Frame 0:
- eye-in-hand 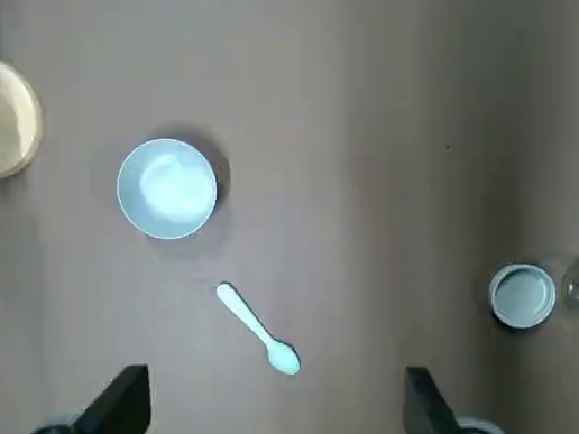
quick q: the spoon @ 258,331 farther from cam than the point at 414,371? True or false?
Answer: true
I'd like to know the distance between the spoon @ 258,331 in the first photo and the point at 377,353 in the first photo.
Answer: 166 millimeters
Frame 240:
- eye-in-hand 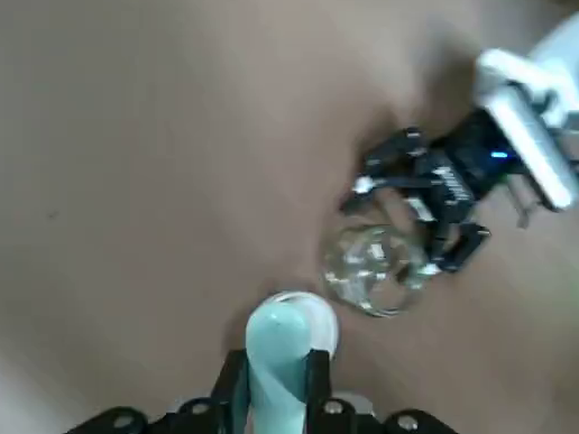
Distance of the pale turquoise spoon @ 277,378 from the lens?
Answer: 141 millimeters
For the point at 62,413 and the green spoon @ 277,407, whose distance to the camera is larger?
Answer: the point at 62,413
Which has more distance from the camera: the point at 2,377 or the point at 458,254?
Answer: the point at 458,254
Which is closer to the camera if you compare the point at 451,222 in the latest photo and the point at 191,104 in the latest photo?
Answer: the point at 191,104 in the latest photo
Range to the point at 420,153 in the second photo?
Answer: 412 millimeters
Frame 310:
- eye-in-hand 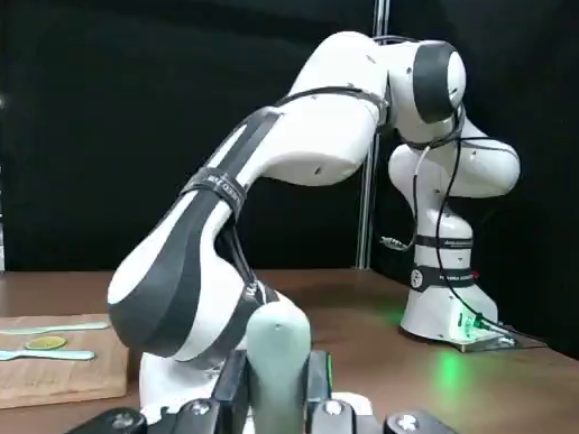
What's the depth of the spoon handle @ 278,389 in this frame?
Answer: 142 millimeters
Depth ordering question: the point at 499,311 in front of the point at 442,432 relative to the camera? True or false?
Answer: false
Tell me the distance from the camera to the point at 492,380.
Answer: 670 millimeters
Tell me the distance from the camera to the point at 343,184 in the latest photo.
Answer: 1460 millimeters
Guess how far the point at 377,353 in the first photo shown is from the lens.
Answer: 587 millimeters
